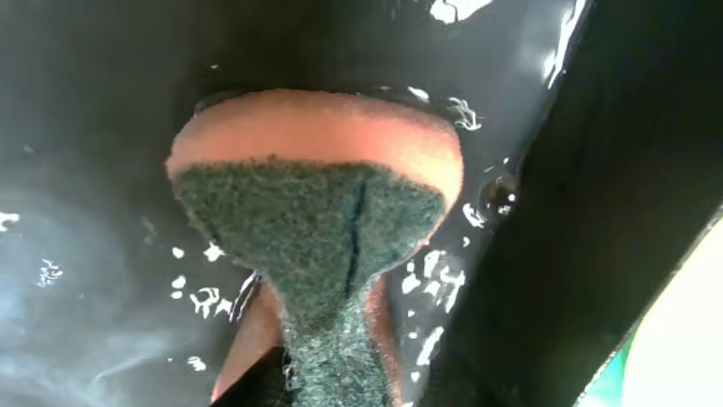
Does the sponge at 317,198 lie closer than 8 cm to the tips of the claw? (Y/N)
Y

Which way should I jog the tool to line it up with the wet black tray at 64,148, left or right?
My answer: left.

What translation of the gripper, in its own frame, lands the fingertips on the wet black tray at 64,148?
Move 6.3 cm to the left, 4.9 cm up and 1.3 cm forward.

